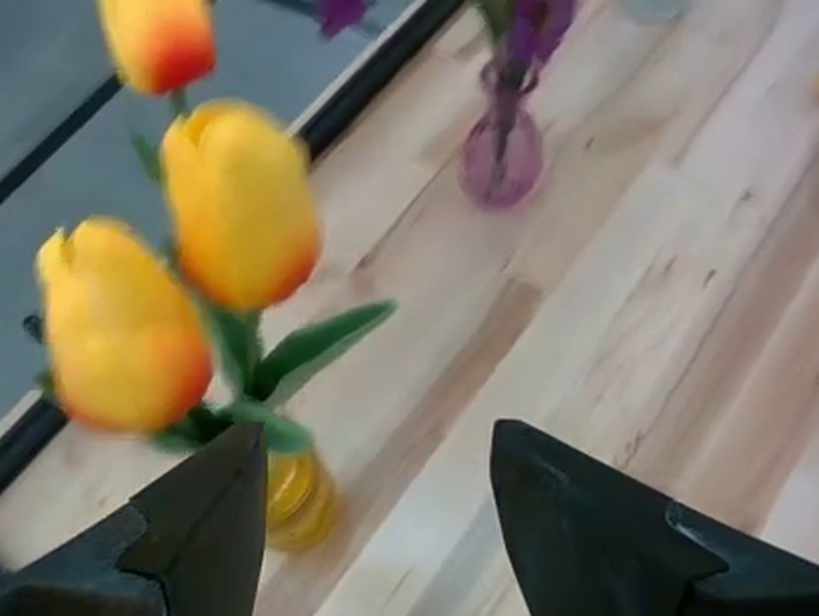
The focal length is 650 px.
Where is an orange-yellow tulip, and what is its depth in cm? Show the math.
Location: (156, 7)
Edges: (107, 37), (210, 23)
Size in pixels = sqrt((210 - 107)**2 + (37 - 23)**2) = 104 px
True size ~ 2.9 cm
Distance from the camera = focal length * true size / size in pixels = 650 * 2.9 / 104 = 18.1 cm
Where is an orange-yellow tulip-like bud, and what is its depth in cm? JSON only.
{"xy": [236, 165], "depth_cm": 12.4}
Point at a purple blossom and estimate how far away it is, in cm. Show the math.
Location: (534, 7)
Edges: (514, 7), (569, 23)
Size in pixels = sqrt((569 - 514)**2 + (23 - 7)**2) = 57 px
True size ~ 2.2 cm
Distance from the camera = focal length * true size / size in pixels = 650 * 2.2 / 57 = 25.1 cm
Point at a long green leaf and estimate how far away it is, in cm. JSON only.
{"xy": [316, 345], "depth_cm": 21.0}
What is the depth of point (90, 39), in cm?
205.1
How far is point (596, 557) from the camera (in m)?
0.073
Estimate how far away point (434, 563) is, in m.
0.391
